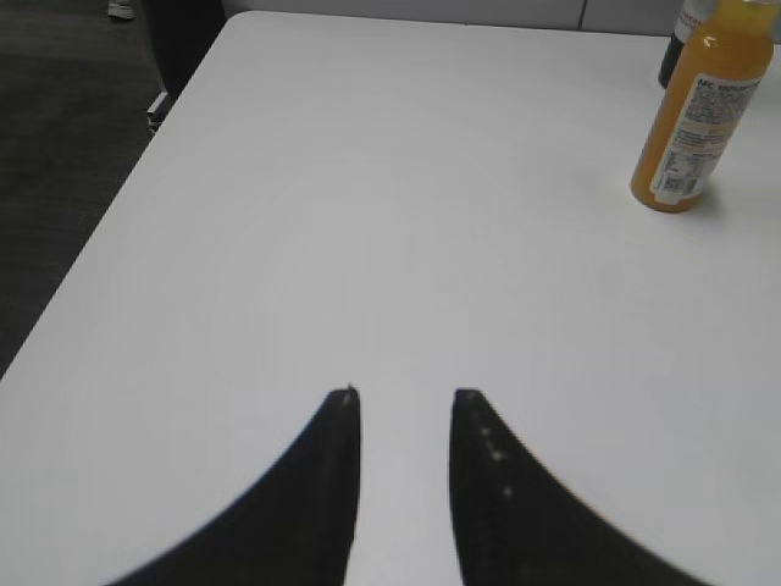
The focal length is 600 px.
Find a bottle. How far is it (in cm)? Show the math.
Position in the image: (727, 54)
Opposite edges: (670, 81), (740, 116)
Apparent span = √((740 − 670)² + (116 − 81)²) = 78 px
Physical span ≈ 5.2 cm
Depth = focal length × physical span ÷ apparent span = 600 × 5.2 ÷ 78 = 40.0 cm
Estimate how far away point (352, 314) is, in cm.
43.2
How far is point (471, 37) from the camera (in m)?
0.672
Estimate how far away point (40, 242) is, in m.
1.462
